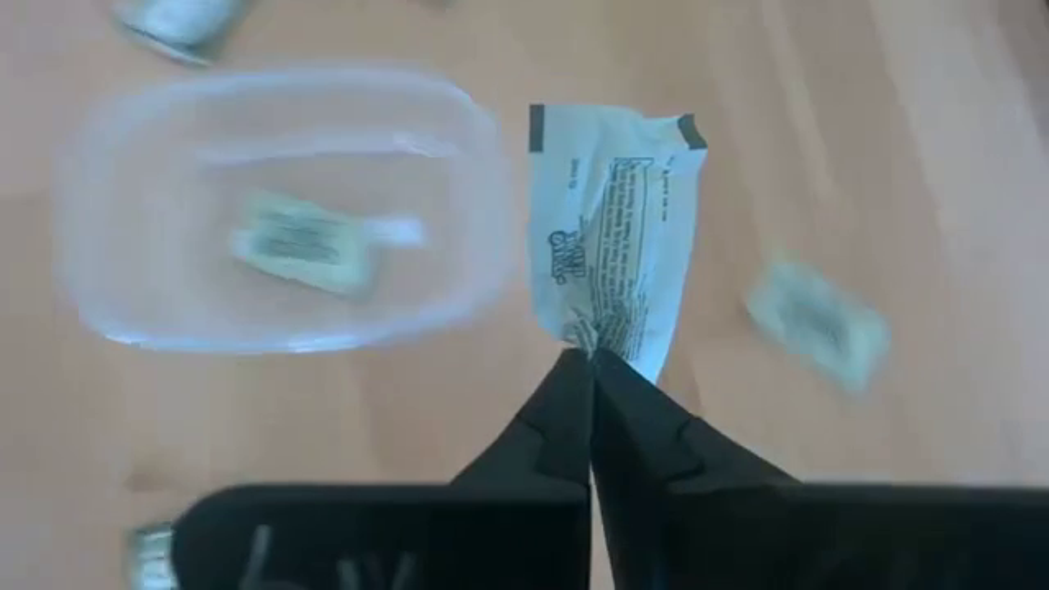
The estimated width of the bin at pixel (148, 230) is 0.123 m.
The span of the bin at pixel (148, 230) along its longest direction is 0.185 m.
In the depth comparison of the whitish packet at pixel (610, 246) and the bin at pixel (148, 230), the closer one is the whitish packet.
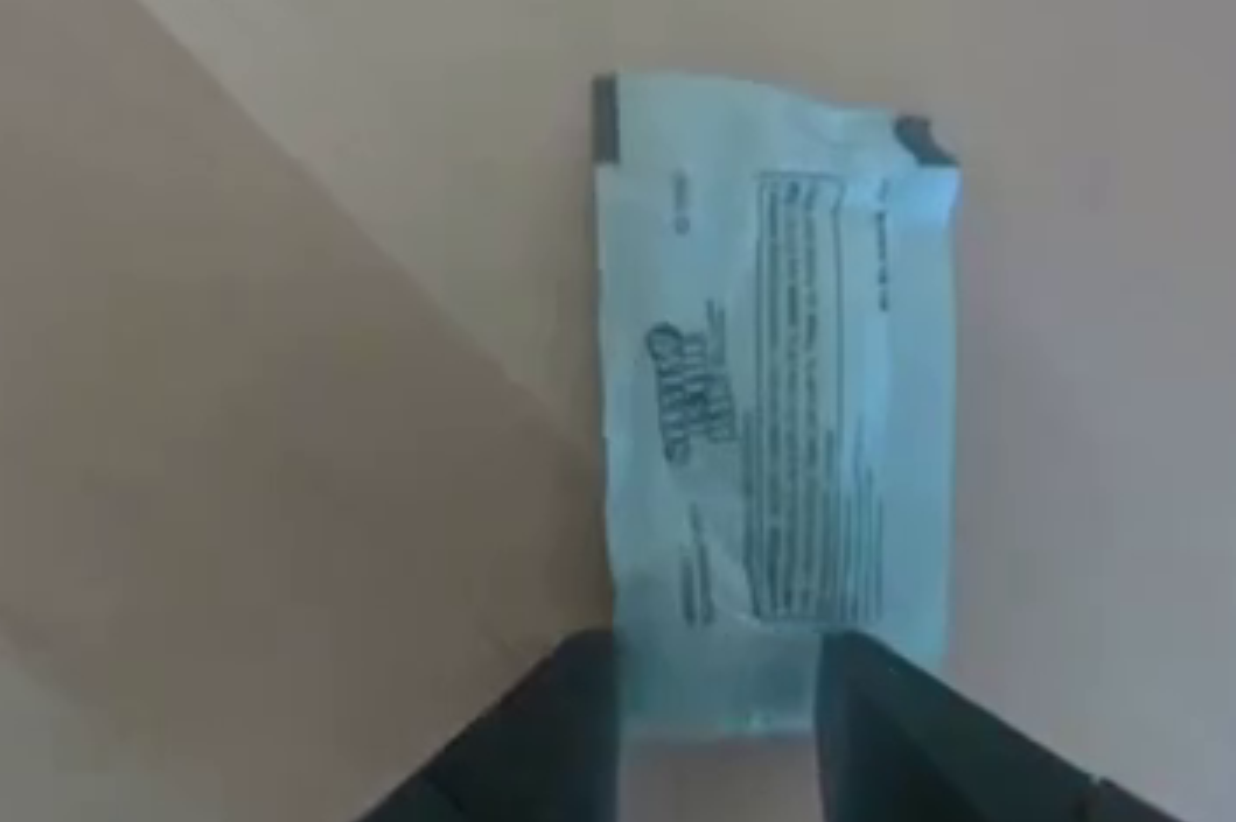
The estimated width of the whitish-green packet at pixel (772, 404) is 0.033 m.
The span of the whitish-green packet at pixel (772, 404) along its longest direction is 0.059 m.
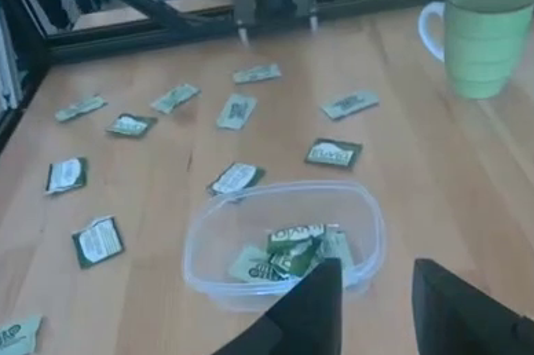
The estimated width of the packet at pixel (101, 238) is 0.039 m.
